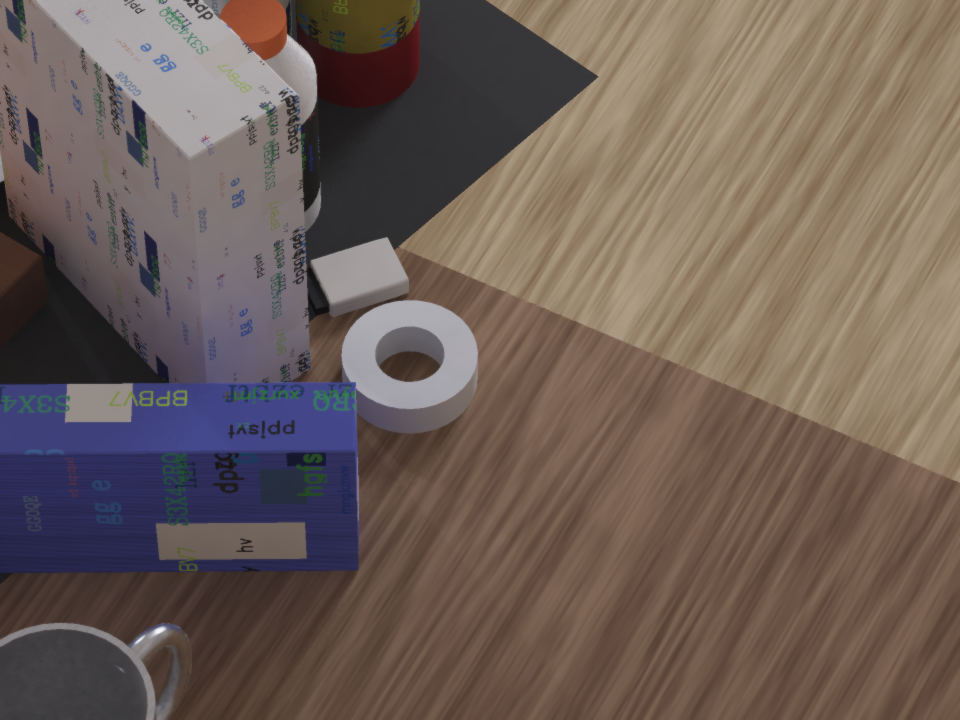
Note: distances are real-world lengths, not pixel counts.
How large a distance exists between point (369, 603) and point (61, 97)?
0.858ft

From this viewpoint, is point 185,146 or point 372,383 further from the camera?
point 372,383

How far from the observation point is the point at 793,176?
2785 millimetres

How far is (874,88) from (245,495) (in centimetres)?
124.8

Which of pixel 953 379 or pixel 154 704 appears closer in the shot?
pixel 154 704

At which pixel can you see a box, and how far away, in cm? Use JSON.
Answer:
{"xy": [161, 180], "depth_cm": 165.7}

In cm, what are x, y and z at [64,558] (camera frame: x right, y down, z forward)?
(-18.4, 8.8, 171.6)

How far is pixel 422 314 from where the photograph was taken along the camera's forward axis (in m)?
1.791

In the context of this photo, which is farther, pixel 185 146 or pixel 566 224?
pixel 566 224

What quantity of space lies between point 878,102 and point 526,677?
121.0cm

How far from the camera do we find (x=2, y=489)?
1.673 m

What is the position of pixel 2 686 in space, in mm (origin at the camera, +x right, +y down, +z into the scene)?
(-197, 135, 1602)

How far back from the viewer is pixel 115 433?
5.441ft

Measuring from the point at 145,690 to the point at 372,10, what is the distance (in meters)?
0.408

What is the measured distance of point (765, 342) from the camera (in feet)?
8.841

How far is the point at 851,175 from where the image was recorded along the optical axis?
2786 mm

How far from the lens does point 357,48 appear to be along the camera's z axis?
185.7cm

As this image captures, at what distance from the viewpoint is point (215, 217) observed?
1659 millimetres
